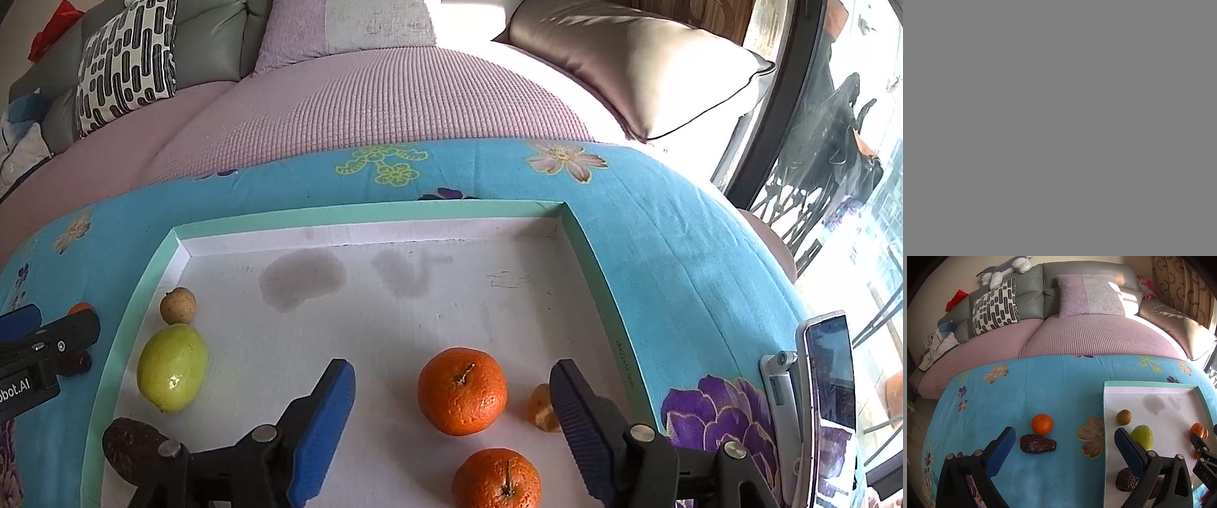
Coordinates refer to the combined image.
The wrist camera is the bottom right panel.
In camera coordinates, the loose orange at pixel (1042, 424) has a depth of 17.6 cm.
The distance between the lens and the blue flowered cloth at pixel (1043, 392) is 24.4 cm.
Measured from the camera, the surface at (1096, 350) is 34.8 cm away.
Comparing the surface at (1139, 352) with the dark date at pixel (1038, 446), the object at greater depth is the surface at (1139, 352).
From the camera, the surface at (1000, 314) is more distant than the surface at (1005, 438) by 47.5 cm.
The surface at (1114, 447) sits 15.7 cm from the camera.
The distance from the camera to the surface at (984, 406) exceeds that to the surface at (1090, 413) by 3.1 cm.
